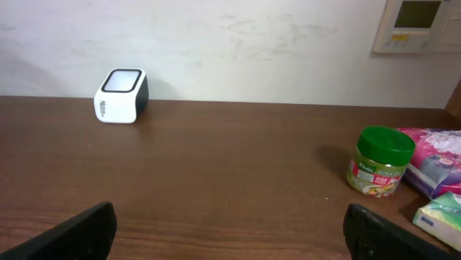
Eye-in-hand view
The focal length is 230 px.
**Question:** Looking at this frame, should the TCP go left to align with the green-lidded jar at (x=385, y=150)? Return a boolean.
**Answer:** false

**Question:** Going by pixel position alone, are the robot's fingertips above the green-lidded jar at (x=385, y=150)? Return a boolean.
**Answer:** false

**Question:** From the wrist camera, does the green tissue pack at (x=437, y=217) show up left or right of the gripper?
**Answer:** right

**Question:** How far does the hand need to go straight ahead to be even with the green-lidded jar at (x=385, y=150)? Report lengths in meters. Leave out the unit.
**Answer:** 0.187

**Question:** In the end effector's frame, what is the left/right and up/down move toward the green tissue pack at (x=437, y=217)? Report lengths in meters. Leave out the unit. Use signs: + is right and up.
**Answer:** (0.243, -0.135)

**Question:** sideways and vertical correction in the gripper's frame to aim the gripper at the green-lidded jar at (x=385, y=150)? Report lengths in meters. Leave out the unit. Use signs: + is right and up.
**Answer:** (0.198, -0.076)

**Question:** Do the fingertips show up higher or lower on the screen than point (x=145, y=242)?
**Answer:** higher

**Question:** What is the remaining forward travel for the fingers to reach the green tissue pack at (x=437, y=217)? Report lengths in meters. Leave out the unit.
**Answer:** 0.133

